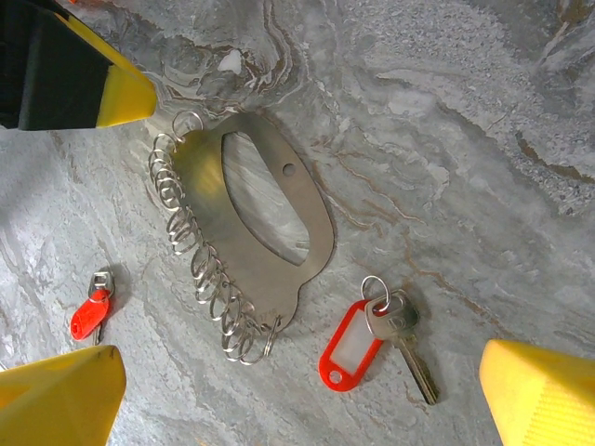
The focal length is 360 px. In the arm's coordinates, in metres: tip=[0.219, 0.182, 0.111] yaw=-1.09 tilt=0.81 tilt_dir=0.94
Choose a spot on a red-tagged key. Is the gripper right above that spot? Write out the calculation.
Red-tagged key: at (346, 360)
Going straight down, the gripper lands at: (383, 341)
Gap right in the image: about -0.019 m
Gap up in the image: about -0.009 m
Image right, in the arm's axes = (cos(yaw), sin(yaw)) = (cos(-1.09), sin(-1.09)) = (0.462, -0.887)
Image up, in the arm's axes = (-sin(yaw), cos(yaw)) = (0.887, 0.462)
Move = gap right * image right + gap up * image up = -0.019 * (0.462, -0.887) + (-0.009) * (0.887, 0.462) = (-0.017, 0.013) m
Goal = tip + move = (0.219, 0.182) + (-0.017, 0.013) = (0.202, 0.195) m
Length of the move = sqrt((-0.017)^2 + 0.013^2) = 0.021 m
Lined up (within 0.02 m)? 0.021 >= 0.02, so no
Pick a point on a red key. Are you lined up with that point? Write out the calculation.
Red key: at (91, 313)
Going straight down, the gripper lands at: (383, 341)
Gap right in the image: about -0.207 m
Gap up in the image: about 0.018 m
Image right, in the arm's axes = (cos(yaw), sin(yaw)) = (cos(-1.09), sin(-1.09)) = (0.462, -0.887)
Image up, in the arm's axes = (-sin(yaw), cos(yaw)) = (0.887, 0.462)
Move = gap right * image right + gap up * image up = -0.207 * (0.462, -0.887) + 0.018 * (0.887, 0.462) = (-0.080, 0.192) m
Goal = tip + move = (0.219, 0.182) + (-0.080, 0.192) = (0.139, 0.374) m
Length of the move = sqrt((-0.080)^2 + 0.192^2) = 0.208 m
Lined up (within 0.02 m)? 0.208 >= 0.02, so no
